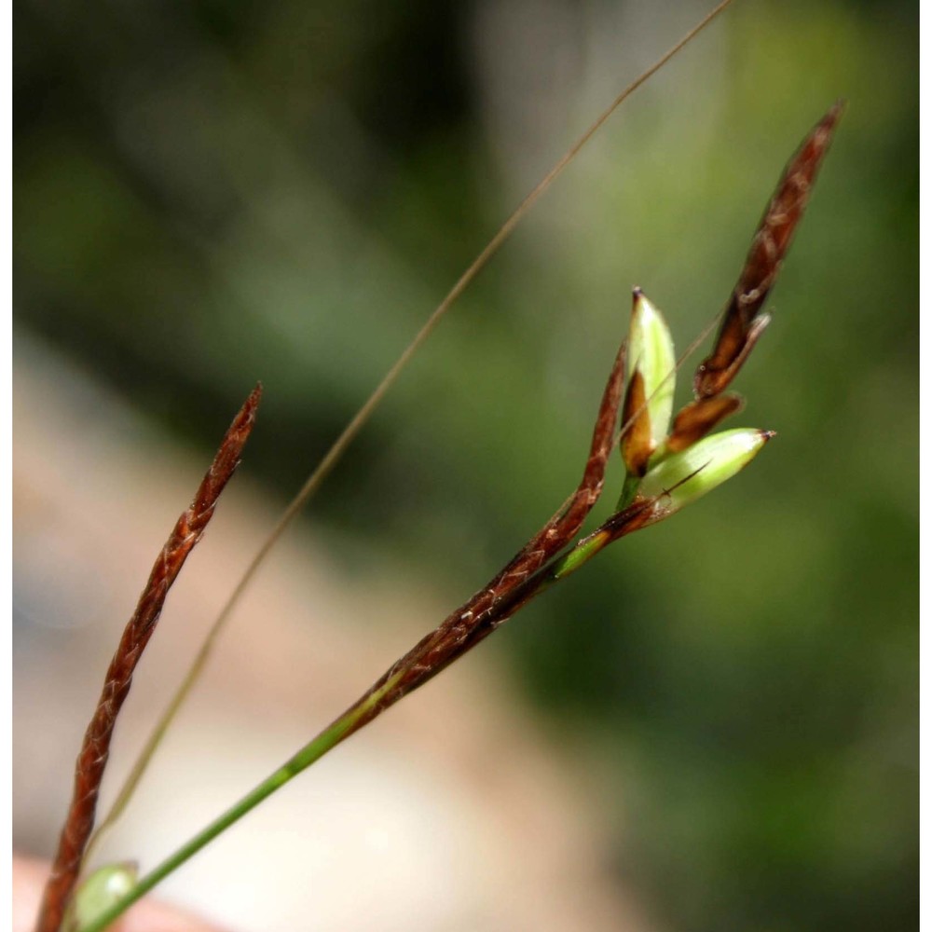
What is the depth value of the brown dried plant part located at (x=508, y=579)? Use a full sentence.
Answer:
Looking through the camera, the brown dried plant part located at (x=508, y=579) is about 4.7 centimetres away.
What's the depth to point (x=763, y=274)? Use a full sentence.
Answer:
Judging by eye, point (x=763, y=274) is 4.5 centimetres from the camera.
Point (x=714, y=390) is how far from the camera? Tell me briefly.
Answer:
The photo places point (x=714, y=390) at a depth of 4.7 centimetres.
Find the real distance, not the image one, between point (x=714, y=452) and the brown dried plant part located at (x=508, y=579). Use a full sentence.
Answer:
Taking depth into account, point (x=714, y=452) and the brown dried plant part located at (x=508, y=579) are 1.0 centimetres apart.
